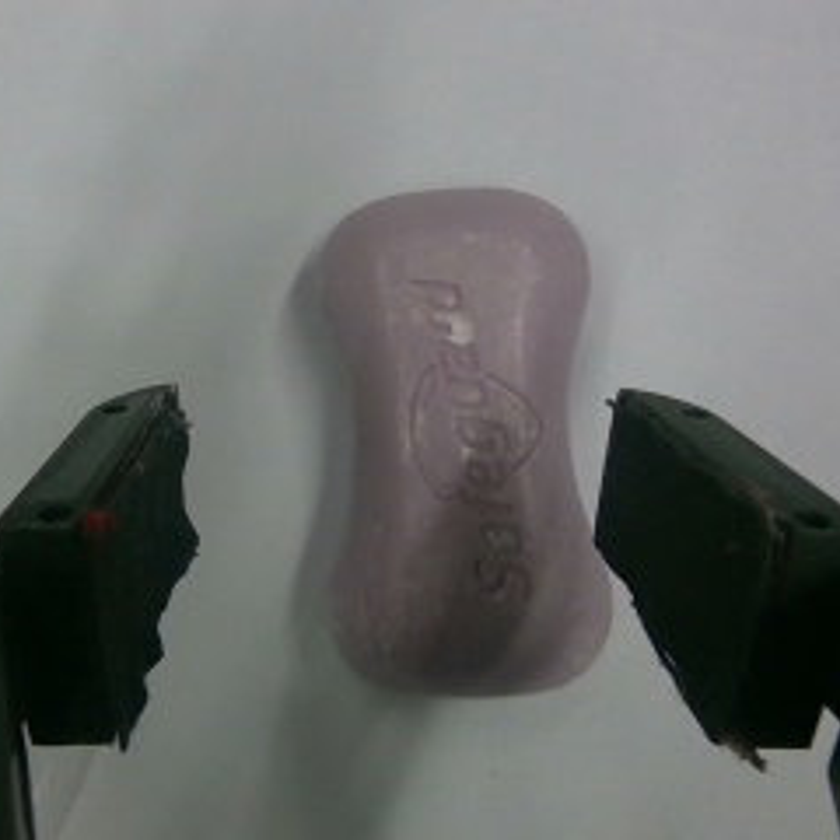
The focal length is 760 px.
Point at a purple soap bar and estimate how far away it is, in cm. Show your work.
Pixel: (470, 579)
Edge pixels: (450, 190), (475, 693)
Size in pixels = √((475 - 450)² + (693 - 190)²) = 504 px
Real size ≈ 8.9 cm
Distance from the camera = focal length · real size / size in pixels = 760 · 8.9 / 504 = 13.4 cm
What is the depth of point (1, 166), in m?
0.172
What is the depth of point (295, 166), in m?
0.166
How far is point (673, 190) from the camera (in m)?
0.159
